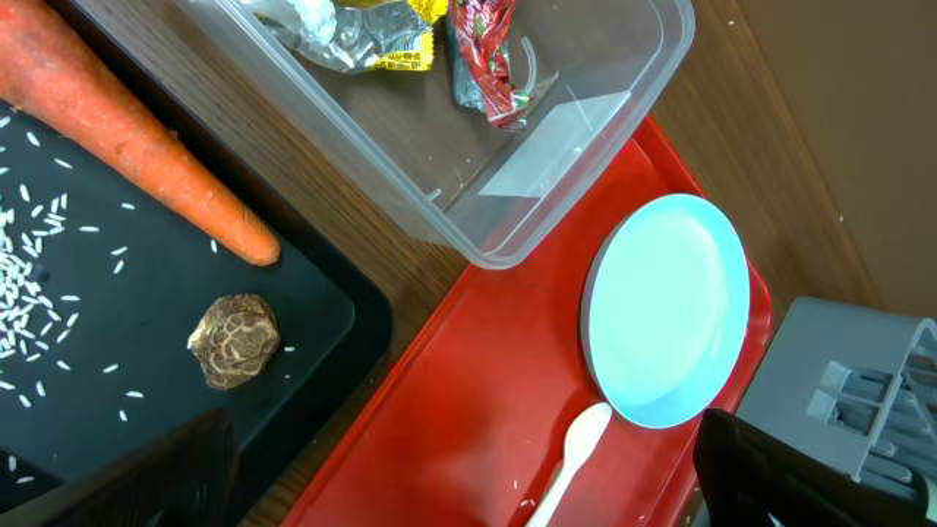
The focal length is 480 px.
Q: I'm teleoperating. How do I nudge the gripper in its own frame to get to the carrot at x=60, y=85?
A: left 15.4 centimeters, up 5.5 centimeters and forward 11.8 centimeters
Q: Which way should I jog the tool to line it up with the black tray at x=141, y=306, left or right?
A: left
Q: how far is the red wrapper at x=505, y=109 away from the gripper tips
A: 22.2 centimeters
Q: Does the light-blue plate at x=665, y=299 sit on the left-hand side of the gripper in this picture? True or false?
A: false
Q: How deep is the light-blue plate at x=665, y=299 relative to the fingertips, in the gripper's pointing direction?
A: 27.0 centimeters
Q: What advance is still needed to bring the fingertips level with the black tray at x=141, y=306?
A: 12.1 centimeters
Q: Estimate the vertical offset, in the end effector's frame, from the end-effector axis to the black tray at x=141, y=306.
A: down 4.4 centimeters
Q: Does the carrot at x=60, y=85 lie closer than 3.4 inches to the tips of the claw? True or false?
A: false
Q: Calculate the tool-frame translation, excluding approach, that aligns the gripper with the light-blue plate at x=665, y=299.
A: right 16.2 centimeters and down 12.6 centimeters
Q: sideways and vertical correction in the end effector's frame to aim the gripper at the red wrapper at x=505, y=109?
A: right 2.1 centimeters and up 3.2 centimeters
